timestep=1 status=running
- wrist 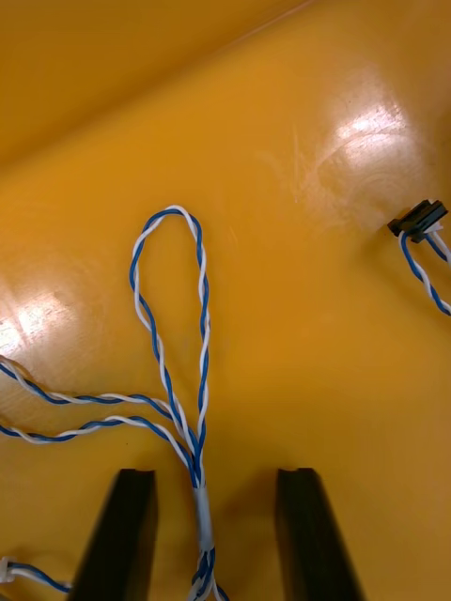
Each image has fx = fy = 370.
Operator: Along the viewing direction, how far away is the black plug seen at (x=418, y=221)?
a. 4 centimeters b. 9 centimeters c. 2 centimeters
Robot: b
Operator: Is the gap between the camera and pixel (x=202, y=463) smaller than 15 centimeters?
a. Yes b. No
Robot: a
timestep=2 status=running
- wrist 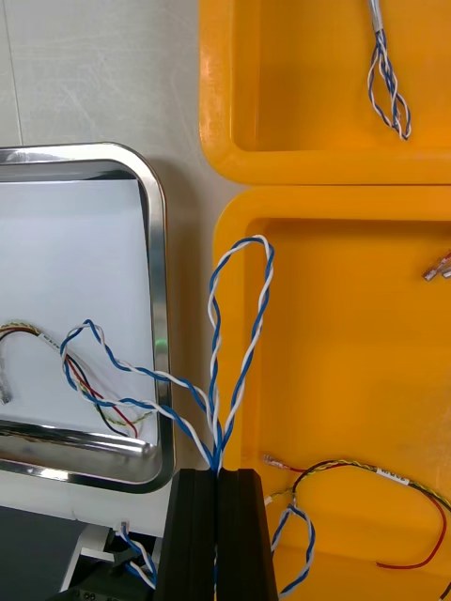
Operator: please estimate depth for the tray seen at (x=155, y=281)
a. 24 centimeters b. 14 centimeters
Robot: a
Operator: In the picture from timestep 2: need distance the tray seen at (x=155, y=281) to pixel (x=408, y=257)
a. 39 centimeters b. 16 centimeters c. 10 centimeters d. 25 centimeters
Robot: b
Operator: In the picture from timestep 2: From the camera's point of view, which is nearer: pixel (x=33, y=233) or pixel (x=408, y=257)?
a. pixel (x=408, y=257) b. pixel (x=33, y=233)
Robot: a
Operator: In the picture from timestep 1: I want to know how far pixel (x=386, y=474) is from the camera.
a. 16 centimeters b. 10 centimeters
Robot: b
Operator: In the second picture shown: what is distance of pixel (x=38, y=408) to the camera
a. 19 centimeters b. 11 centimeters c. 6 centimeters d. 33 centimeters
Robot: d
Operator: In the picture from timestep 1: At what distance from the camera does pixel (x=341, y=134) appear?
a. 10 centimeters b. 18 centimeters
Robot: a
